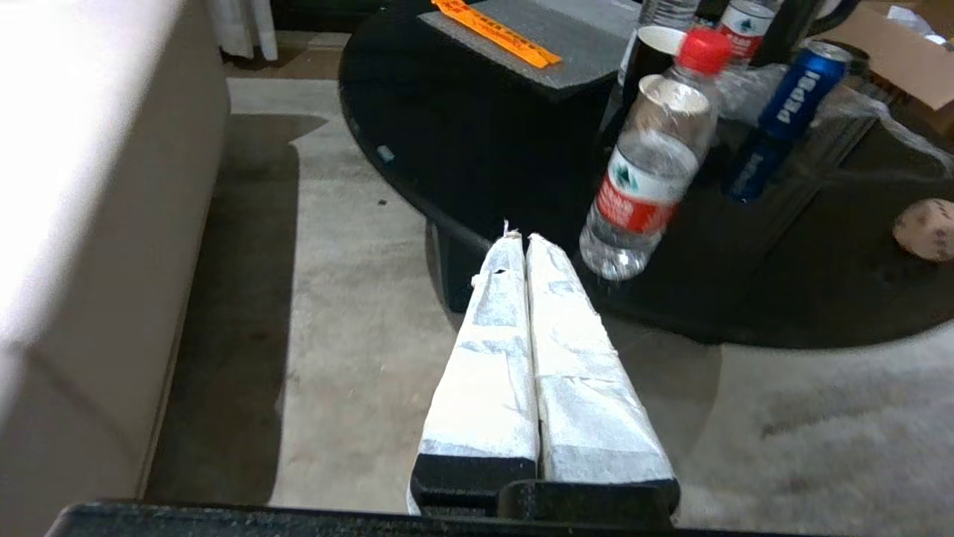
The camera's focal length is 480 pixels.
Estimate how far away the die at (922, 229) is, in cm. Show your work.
True size ≈ 6.7 cm
Edge pixels: (922, 199), (922, 259)
Apparent size = 259 - 199 = 60 px
Distance = focal length · true size / apparent size = 480 · 6.7 / 60 = 53.6 cm
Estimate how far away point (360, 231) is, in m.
1.060
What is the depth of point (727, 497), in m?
0.767
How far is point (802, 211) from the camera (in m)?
0.569
